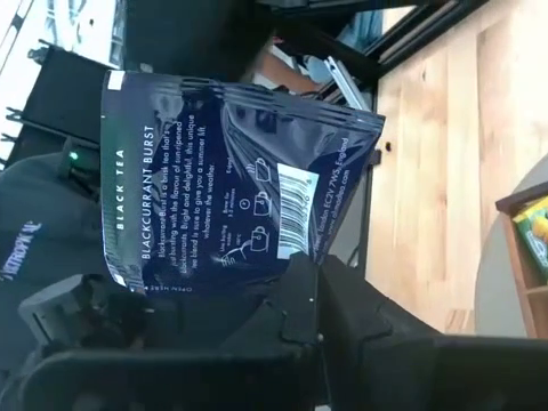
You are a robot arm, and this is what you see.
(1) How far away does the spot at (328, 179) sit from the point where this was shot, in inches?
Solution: 4.6
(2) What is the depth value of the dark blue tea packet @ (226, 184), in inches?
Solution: 4.6
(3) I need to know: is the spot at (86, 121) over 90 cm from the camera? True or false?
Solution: true
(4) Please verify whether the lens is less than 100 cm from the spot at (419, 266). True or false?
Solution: true
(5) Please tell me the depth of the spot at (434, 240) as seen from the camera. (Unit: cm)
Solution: 47.4
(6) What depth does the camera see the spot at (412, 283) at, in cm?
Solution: 48.6
